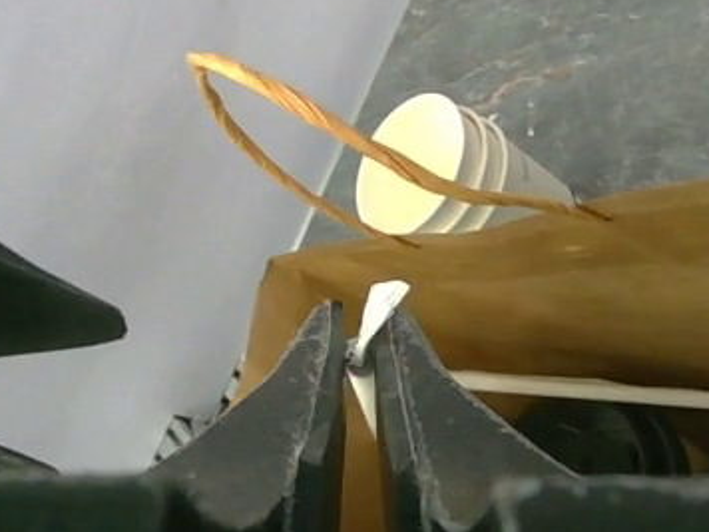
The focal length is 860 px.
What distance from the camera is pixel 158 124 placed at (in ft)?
2.65

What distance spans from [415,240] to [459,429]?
192mm

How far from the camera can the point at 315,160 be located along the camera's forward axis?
87.2 centimetres

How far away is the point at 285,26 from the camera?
0.85 metres

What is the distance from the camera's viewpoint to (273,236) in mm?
908

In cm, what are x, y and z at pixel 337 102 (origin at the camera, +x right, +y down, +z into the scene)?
(-1.7, -17.2, 90.1)

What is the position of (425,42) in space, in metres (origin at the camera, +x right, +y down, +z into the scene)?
(0.065, -0.204, 0.777)

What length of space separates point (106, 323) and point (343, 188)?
1.553 feet

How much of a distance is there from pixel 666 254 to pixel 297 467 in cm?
18.8

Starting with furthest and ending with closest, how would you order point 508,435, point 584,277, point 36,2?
1. point 36,2
2. point 584,277
3. point 508,435

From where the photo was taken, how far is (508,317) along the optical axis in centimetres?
33.1

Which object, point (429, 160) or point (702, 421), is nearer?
point (702, 421)

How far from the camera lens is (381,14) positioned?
896 mm

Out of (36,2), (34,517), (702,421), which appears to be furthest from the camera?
(36,2)

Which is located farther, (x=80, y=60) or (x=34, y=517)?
(x=80, y=60)

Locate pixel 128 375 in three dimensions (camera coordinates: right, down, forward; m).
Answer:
(-0.225, 0.109, 0.869)

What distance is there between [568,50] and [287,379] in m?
0.58

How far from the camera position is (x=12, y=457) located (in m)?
0.28

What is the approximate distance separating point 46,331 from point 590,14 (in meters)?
0.46

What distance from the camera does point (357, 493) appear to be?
1.118 ft

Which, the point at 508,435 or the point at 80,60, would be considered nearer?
the point at 508,435

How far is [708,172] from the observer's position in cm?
50.7

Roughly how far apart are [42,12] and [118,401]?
0.38 m
